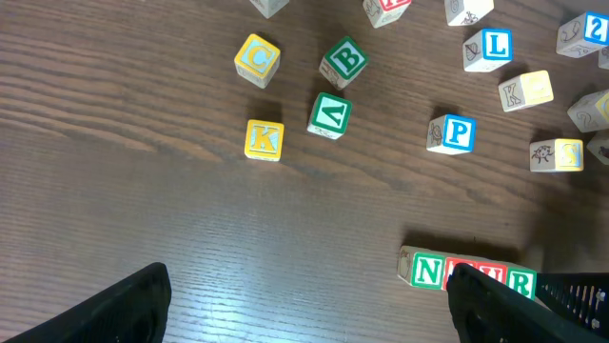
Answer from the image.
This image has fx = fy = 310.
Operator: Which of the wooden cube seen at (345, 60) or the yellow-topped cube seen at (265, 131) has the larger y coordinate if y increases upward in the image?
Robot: the wooden cube
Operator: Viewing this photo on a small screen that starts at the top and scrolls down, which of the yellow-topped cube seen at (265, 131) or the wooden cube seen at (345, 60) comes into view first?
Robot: the wooden cube
